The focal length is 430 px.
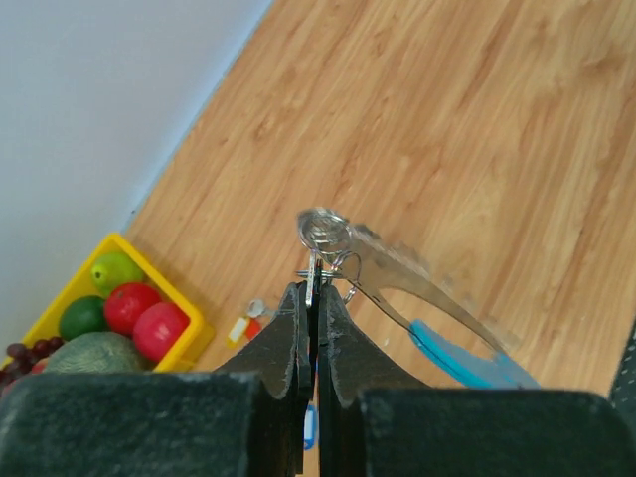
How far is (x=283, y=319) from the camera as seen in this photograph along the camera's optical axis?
0.109 meters

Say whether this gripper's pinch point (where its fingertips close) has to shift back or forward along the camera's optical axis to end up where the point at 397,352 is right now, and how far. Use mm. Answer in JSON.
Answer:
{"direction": "forward", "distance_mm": 333}

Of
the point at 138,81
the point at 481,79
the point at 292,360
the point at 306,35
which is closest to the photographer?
the point at 292,360

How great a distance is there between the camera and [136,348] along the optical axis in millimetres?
541

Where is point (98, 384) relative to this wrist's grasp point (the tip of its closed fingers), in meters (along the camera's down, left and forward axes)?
(-0.008, 0.016, -0.116)

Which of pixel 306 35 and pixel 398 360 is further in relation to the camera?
pixel 306 35

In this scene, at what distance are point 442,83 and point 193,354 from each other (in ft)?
1.658

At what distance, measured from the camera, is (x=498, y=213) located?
504 mm

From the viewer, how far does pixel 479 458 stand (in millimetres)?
30

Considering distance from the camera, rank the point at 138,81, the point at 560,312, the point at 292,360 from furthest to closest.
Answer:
1. the point at 138,81
2. the point at 560,312
3. the point at 292,360

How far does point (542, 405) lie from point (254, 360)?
0.197 ft

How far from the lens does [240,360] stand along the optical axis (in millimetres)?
84

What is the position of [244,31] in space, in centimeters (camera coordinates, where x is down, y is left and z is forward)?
(-40.2, 14.2, 83.4)

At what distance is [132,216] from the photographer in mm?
750

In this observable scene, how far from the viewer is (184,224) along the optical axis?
69.0cm

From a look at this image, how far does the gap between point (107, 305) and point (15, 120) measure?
0.921 feet

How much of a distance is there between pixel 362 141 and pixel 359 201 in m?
0.098

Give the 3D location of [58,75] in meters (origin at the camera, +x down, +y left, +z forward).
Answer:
(-0.231, 0.367, 0.602)

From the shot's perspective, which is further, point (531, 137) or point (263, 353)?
point (531, 137)

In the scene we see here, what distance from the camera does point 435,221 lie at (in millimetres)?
529

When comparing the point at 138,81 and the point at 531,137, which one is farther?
the point at 138,81

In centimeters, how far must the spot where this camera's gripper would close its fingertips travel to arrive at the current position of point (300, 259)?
43.2

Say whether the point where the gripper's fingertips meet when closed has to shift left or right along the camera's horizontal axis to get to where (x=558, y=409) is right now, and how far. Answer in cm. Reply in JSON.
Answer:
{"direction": "right", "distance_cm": 2.0}

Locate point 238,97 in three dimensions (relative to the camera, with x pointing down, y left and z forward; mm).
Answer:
(-250, 142, 766)

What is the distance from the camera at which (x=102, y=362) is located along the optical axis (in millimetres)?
507

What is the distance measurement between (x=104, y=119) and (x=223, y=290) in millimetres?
336

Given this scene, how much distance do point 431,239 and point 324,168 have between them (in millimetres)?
196
